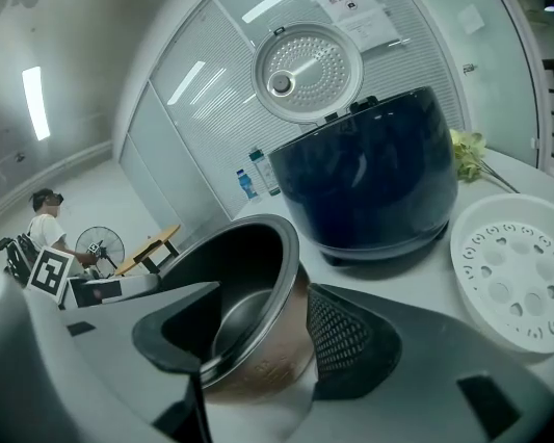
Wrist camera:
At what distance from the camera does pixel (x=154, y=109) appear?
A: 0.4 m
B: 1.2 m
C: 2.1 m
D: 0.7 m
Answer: B: 1.2 m
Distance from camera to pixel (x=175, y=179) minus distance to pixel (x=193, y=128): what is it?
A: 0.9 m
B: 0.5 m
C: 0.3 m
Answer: B: 0.5 m
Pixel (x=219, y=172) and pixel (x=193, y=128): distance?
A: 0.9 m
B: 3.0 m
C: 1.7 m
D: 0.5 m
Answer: D: 0.5 m
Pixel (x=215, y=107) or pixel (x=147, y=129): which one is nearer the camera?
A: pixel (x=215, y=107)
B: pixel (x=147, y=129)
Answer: A: pixel (x=215, y=107)
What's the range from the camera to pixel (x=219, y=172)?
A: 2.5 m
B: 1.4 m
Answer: B: 1.4 m
